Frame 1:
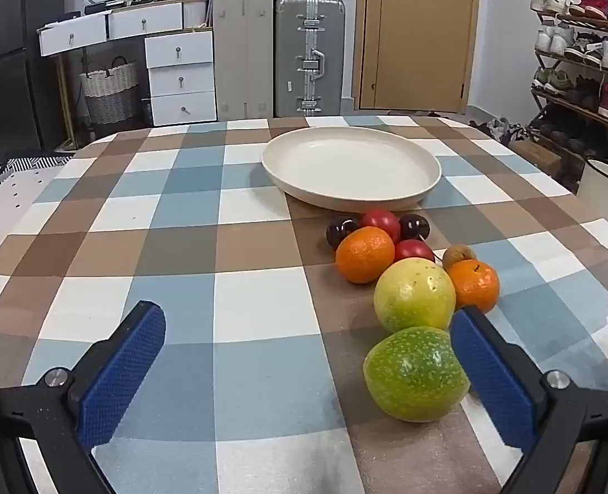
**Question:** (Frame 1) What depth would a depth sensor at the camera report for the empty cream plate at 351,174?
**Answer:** about 37.3 cm

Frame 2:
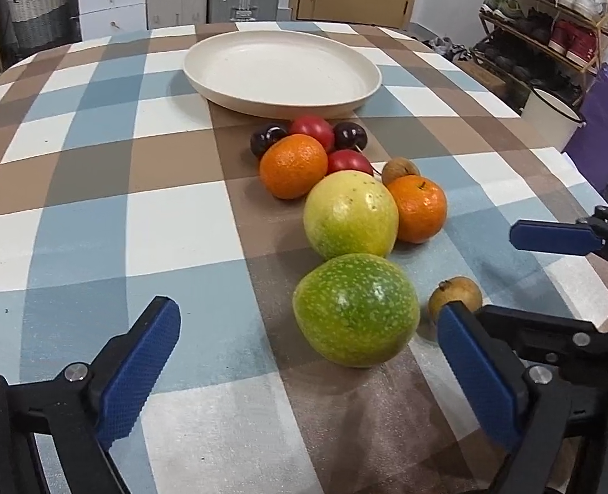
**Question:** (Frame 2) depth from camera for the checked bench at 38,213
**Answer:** about 17.7 cm

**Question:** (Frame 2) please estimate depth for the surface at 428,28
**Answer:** about 193.5 cm

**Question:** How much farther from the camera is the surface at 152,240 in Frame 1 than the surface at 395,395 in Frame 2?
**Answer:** 12.9 cm

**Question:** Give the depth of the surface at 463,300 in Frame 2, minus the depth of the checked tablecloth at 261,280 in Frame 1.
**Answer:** -9.1 cm

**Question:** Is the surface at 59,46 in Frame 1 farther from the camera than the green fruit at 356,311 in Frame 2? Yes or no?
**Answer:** yes

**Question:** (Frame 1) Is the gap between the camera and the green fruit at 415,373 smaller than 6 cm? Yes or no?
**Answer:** no

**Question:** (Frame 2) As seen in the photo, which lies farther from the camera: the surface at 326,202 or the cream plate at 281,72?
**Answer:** the cream plate at 281,72

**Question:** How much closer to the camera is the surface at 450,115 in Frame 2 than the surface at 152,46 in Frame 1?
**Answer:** 98.1 cm

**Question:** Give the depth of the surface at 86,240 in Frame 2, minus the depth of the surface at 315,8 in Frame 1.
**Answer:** -113.4 cm

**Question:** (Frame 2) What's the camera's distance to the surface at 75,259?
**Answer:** about 16.4 cm

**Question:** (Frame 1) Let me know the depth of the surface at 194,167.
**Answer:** about 39.0 cm

